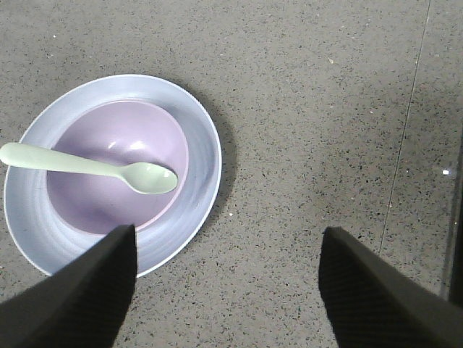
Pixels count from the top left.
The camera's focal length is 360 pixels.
Q1. If the gripper must move toward the mint-green spoon at pixel column 147, row 177, should it shift right or left in the camera image?
A1. Left

Q2. If this photo were mirrored left to right, would the bowl at pixel column 48, row 235 end up on the right half?
A2. Yes

